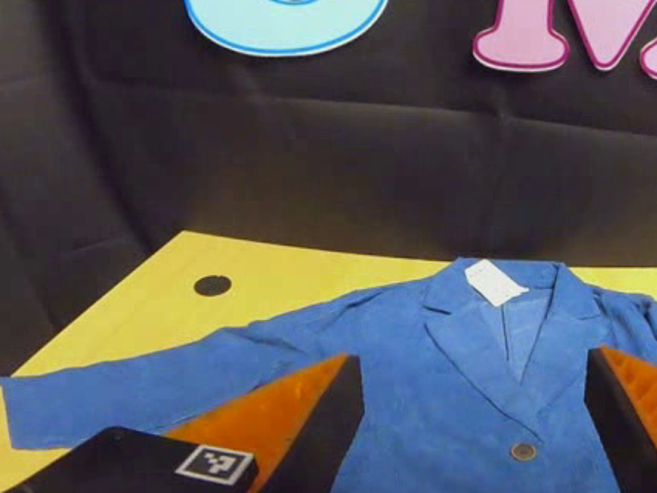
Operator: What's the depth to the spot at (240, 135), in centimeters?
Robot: 63.3
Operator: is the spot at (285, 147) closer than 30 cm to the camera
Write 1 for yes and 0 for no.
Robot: 0
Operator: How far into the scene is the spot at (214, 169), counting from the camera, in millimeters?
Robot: 682
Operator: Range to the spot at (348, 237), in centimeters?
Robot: 68.6
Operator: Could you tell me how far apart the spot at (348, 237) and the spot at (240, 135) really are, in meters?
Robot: 0.214
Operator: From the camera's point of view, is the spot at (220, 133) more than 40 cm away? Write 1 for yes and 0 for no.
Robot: 1
